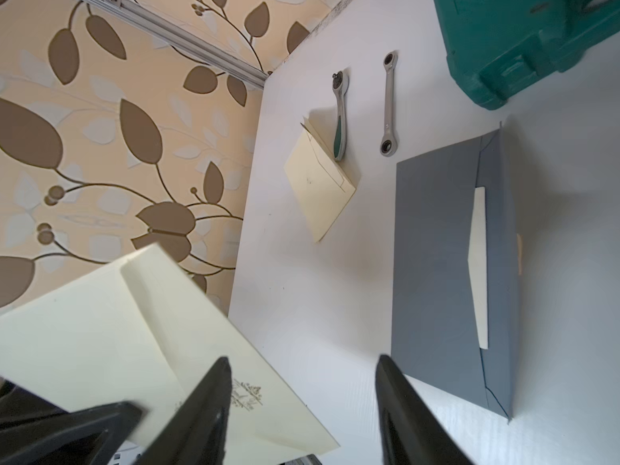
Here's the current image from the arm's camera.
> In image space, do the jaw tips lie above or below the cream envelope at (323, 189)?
Below.
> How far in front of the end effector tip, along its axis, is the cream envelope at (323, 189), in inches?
Approximately 14.0 inches.
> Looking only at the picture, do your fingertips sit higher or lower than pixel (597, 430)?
Higher.
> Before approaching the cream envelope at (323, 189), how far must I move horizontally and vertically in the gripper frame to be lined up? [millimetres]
Right: 37 millimetres, then down: 66 millimetres.
